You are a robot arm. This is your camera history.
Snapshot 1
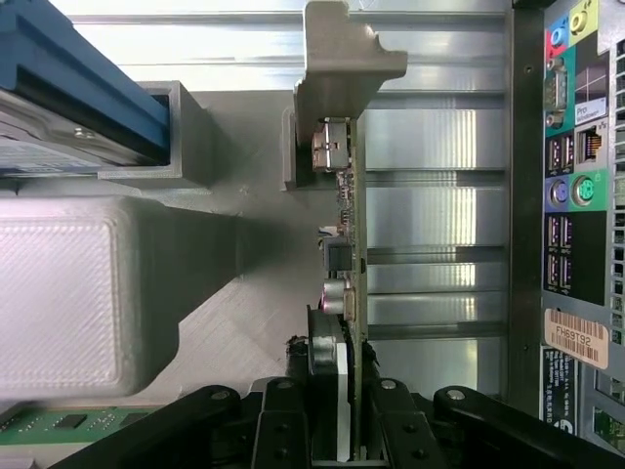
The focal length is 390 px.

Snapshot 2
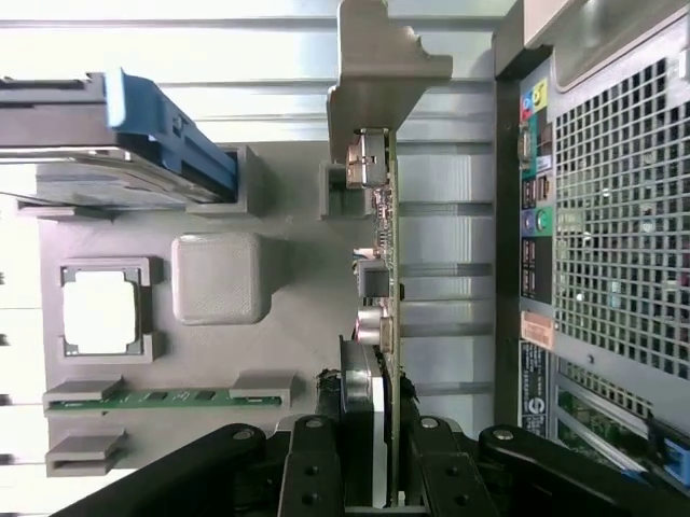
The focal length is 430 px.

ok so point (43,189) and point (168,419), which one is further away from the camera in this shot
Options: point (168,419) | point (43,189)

point (168,419)

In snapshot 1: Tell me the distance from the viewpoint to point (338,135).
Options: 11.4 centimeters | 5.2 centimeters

11.4 centimeters

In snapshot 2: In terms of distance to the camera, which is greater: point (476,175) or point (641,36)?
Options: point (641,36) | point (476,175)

point (476,175)

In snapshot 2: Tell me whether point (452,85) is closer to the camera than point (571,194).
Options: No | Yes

No

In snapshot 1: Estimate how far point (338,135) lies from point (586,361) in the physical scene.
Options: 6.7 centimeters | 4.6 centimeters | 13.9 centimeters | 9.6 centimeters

13.9 centimeters

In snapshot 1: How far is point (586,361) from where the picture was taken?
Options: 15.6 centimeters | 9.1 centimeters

15.6 centimeters

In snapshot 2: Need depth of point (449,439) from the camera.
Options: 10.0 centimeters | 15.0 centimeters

10.0 centimeters

